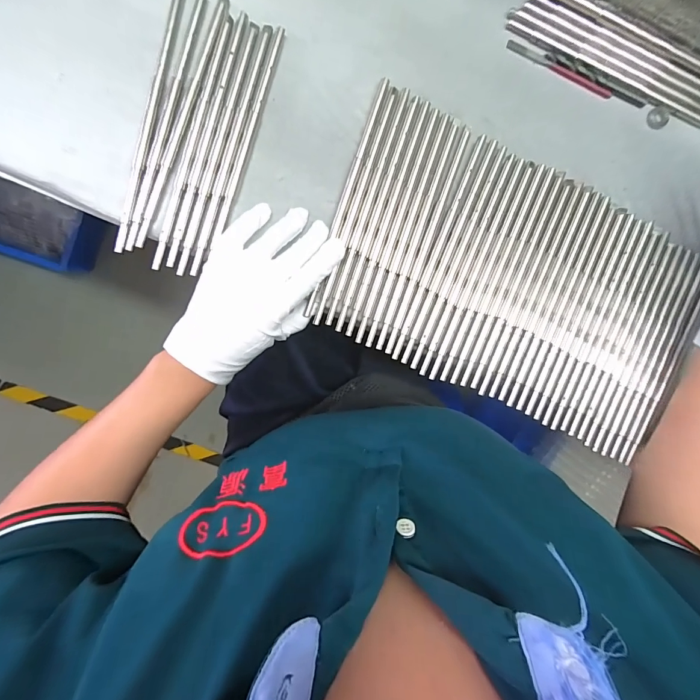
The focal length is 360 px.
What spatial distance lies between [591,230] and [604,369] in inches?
5.16

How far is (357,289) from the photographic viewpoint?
0.313m

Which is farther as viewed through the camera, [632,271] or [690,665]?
[632,271]

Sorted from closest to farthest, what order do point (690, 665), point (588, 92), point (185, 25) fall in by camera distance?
point (690, 665)
point (185, 25)
point (588, 92)

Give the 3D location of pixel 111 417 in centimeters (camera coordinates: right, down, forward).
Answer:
(-18.4, 5.1, 28.4)

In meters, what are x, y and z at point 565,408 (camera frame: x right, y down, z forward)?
(0.204, 0.055, 0.336)

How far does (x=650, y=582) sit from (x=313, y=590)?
0.589 feet

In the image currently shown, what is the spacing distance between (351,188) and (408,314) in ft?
0.393

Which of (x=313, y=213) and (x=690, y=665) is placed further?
(x=313, y=213)

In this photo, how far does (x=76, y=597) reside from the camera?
0.724ft

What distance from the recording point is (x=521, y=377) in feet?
1.085

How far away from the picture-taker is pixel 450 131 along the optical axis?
1.006ft

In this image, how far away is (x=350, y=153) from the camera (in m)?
0.305

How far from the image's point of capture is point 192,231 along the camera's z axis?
0.976ft

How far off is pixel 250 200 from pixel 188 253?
0.068 metres

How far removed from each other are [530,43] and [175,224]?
13.68 inches

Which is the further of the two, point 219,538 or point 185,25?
point 185,25

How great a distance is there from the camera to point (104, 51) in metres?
0.278

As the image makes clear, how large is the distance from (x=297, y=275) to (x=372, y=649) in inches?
9.32

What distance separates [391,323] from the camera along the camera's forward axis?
0.319m

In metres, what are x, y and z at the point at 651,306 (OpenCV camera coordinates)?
(0.289, -0.043, 0.333)

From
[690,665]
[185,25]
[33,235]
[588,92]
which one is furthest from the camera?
[33,235]

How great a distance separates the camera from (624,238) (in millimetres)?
326
